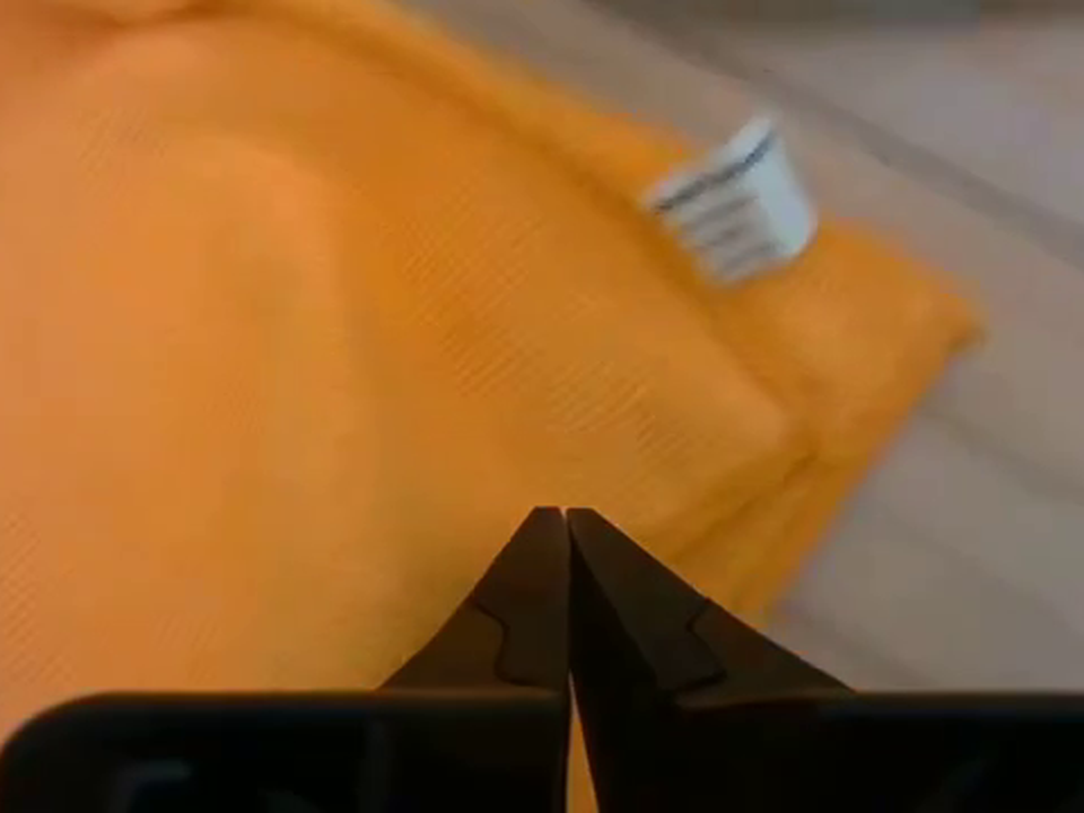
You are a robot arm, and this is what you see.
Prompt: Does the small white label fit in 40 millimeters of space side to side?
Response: Yes

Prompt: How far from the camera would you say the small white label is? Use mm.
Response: 119

